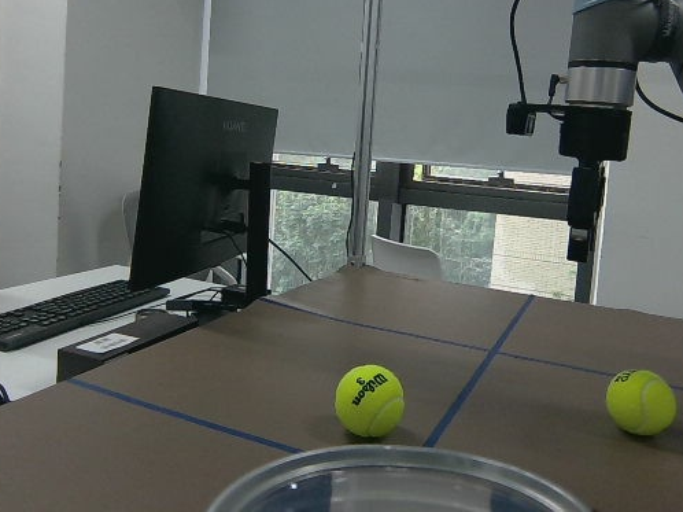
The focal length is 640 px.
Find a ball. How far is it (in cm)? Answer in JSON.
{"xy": [369, 396], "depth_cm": 60.8}
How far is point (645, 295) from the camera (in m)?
2.254
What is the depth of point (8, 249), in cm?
227.9
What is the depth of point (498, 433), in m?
0.663
